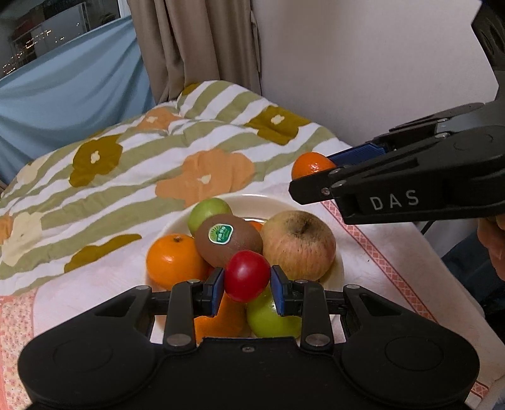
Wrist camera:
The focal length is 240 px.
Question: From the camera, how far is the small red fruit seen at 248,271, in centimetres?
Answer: Estimated at 13.9 cm.

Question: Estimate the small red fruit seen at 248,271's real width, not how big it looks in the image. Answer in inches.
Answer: Approximately 1.1 in.

